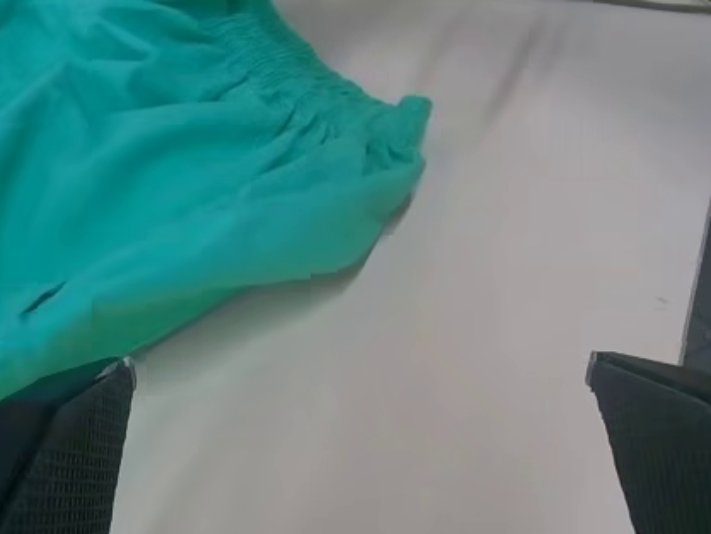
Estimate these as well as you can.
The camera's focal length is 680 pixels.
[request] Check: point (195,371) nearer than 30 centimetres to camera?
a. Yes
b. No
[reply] a.
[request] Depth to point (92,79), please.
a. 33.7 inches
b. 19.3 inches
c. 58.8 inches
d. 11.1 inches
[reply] d.
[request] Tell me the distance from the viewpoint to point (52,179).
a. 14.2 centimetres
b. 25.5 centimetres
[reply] b.
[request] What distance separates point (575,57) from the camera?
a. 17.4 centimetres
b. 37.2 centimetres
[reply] b.
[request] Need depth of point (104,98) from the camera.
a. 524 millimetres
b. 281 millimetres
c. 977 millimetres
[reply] b.
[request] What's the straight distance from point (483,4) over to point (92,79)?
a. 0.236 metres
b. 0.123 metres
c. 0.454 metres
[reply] a.
